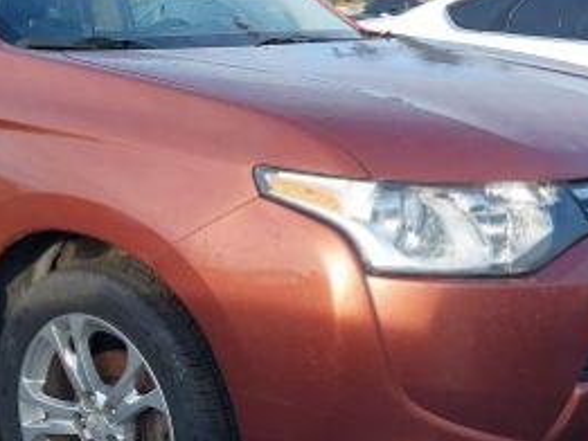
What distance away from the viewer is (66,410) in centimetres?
291

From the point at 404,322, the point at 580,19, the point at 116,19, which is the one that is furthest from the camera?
the point at 580,19

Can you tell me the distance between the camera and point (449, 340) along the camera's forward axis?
2.37m

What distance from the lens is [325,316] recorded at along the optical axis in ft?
7.76

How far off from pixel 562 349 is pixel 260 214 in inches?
27.4

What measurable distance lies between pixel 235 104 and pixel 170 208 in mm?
284

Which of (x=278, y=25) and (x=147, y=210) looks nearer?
(x=147, y=210)

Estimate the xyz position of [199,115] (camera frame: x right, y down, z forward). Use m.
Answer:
(-0.22, -0.24, 2.58)

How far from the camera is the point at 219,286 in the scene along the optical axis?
8.08 feet

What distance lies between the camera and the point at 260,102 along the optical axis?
2.60 meters

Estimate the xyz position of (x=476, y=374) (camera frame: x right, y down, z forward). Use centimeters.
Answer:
(37, 32, 240)

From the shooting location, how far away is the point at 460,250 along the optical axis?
2414 millimetres

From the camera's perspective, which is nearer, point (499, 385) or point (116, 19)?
point (499, 385)

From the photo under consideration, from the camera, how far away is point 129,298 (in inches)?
103

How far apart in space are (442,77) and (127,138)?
0.96 m

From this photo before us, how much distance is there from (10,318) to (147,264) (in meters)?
0.57

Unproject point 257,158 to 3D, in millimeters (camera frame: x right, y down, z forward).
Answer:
(-80, -136, 2464)

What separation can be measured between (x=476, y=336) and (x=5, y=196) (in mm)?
1251

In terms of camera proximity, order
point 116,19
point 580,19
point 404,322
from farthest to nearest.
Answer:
point 580,19 → point 116,19 → point 404,322

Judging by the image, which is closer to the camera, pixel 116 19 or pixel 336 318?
pixel 336 318

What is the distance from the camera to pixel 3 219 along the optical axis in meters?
2.86

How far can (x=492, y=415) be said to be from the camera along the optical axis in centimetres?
243

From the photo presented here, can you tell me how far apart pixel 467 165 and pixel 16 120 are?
1157 mm
